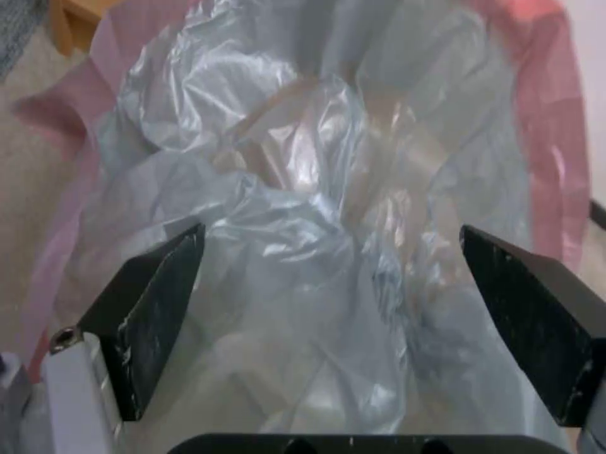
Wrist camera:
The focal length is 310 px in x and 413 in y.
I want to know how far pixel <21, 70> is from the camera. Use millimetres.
374 mm
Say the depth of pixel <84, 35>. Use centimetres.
39.5 cm
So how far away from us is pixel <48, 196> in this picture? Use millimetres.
349 mm
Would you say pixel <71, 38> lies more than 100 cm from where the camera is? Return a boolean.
false
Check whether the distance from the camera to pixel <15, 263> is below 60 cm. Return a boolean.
true
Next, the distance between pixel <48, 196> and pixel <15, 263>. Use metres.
0.064 m
